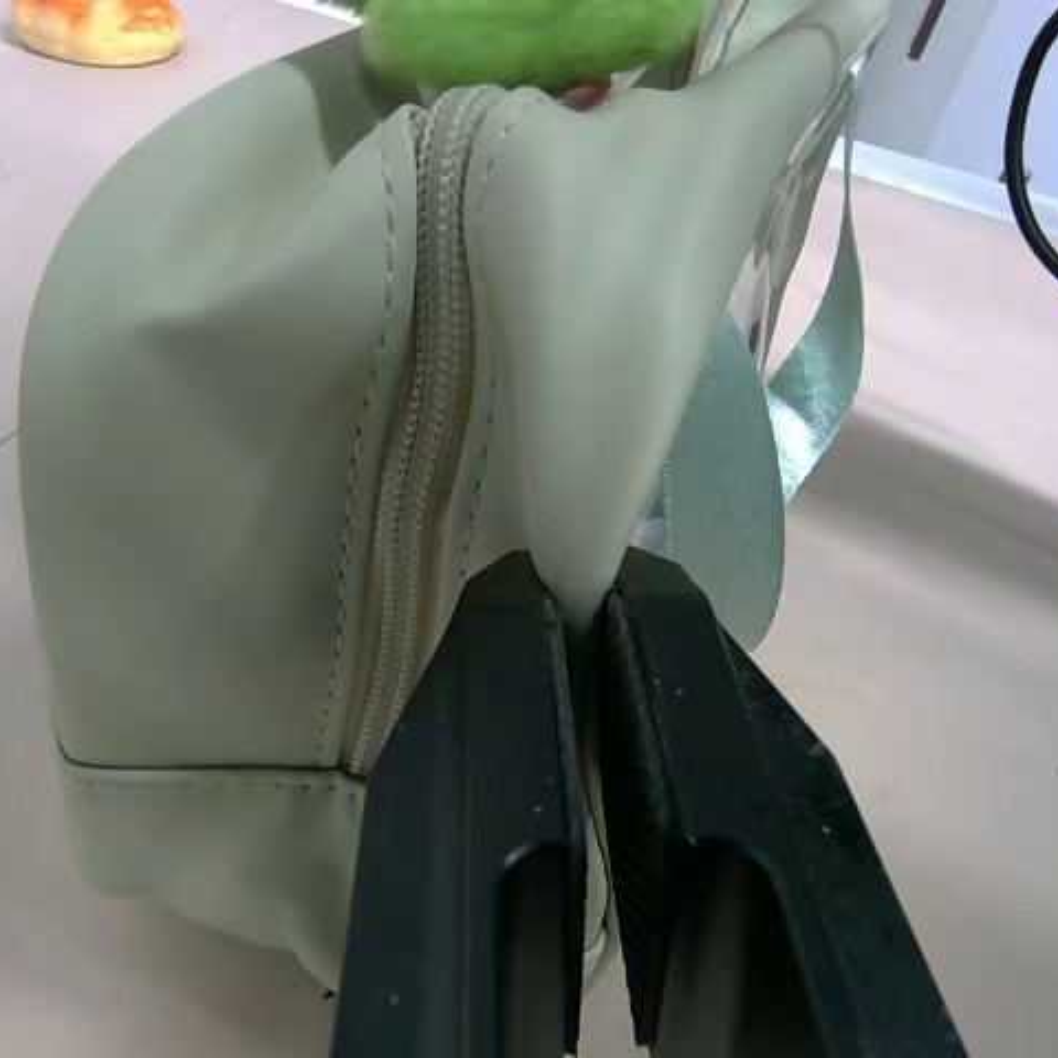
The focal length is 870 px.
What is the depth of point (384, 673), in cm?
11.2
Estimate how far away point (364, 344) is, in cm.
9.6
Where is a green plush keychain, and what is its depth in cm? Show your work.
Position in the image: (439, 42)
Edge pixels: (364, 42), (688, 42)
Apparent span = 688 - 364 = 324 px
Real span ≈ 4.2 cm
Depth = focal length · real span / apparent span = 870 · 4.2 / 324 = 11.3 cm
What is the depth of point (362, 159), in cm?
9.5
